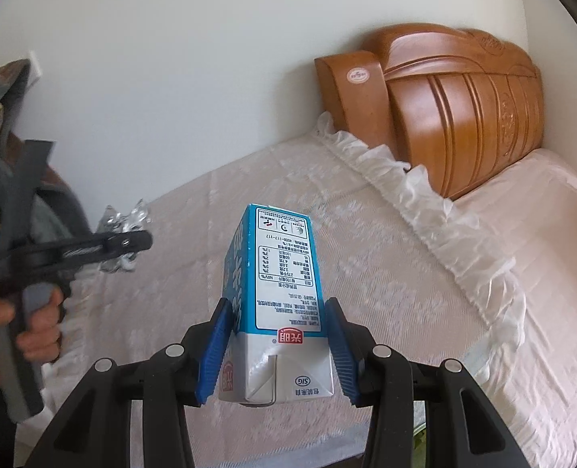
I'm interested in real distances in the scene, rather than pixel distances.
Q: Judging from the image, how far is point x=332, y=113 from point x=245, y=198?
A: 29.6 centimeters
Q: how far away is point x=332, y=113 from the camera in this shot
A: 53.1 centimeters
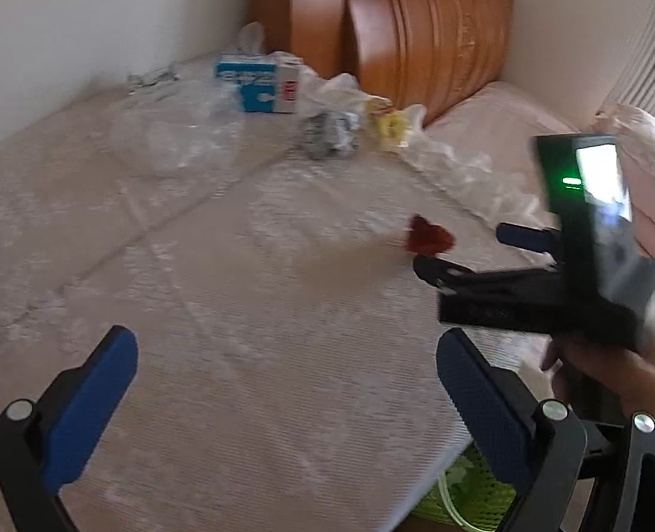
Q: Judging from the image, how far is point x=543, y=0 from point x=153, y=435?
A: 199.5 centimeters
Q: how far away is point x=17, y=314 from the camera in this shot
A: 22.3 centimeters
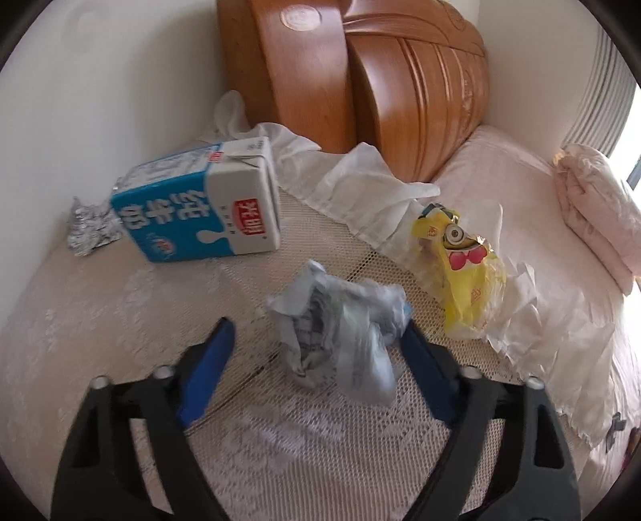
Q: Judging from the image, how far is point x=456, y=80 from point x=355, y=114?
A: 47.9 centimeters
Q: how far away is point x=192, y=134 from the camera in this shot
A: 27.2 centimeters
